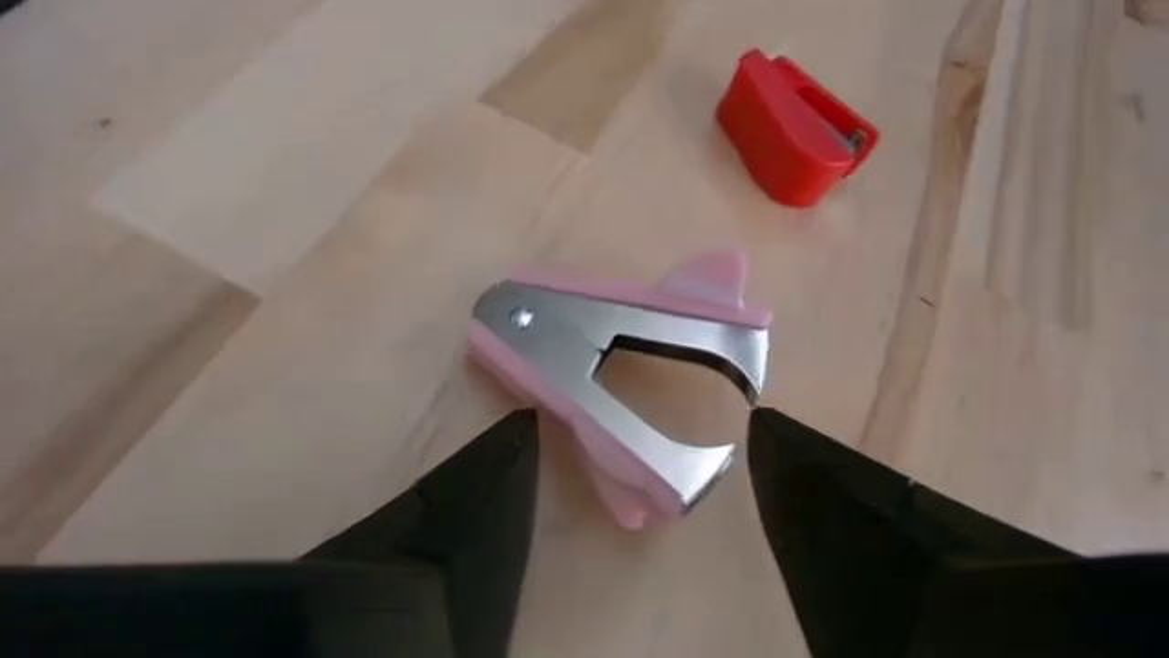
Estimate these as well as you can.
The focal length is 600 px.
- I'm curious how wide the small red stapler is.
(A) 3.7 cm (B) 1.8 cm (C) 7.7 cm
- (A) 3.7 cm
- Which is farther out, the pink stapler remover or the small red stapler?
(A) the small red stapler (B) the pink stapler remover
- (A) the small red stapler
